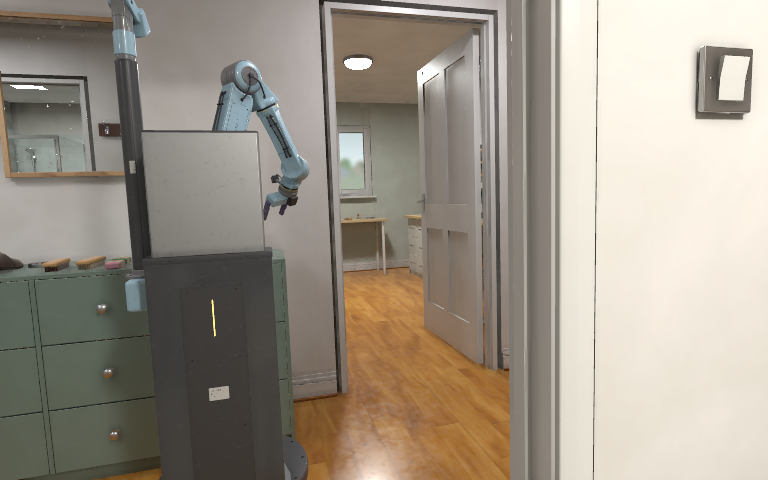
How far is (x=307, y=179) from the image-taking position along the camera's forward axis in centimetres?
225.2

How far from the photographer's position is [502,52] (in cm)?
247.4

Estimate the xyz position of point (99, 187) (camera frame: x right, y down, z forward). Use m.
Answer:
(-1.310, -0.242, 2.013)

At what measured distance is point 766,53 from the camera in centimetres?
61.5

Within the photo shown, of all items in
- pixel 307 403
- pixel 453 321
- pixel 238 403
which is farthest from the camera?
pixel 453 321

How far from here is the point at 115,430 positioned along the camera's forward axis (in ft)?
5.547

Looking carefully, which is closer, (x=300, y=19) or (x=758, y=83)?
(x=758, y=83)

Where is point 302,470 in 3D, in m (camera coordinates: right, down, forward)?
(-0.244, 0.690, 1.308)

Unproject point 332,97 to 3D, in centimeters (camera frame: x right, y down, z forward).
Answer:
(-26.5, -73.4, 225.1)

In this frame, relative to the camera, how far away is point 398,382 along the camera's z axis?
2508 millimetres

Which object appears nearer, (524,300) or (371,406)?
(524,300)

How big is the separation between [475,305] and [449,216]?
0.641 metres

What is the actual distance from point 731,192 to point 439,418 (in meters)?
1.744

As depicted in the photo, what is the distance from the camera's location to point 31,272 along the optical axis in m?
1.661

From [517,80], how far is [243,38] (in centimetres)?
190.8

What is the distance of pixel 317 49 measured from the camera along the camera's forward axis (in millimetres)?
2212

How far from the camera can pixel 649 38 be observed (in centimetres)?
56.3

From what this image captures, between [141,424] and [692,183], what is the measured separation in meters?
1.944

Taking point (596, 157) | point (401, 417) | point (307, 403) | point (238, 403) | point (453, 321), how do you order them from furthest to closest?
1. point (453, 321)
2. point (307, 403)
3. point (401, 417)
4. point (238, 403)
5. point (596, 157)

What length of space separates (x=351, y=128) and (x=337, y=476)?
5.295m

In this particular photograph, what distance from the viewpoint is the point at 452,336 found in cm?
304.9

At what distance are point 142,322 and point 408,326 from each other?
7.404ft

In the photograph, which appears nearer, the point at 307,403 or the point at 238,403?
the point at 238,403
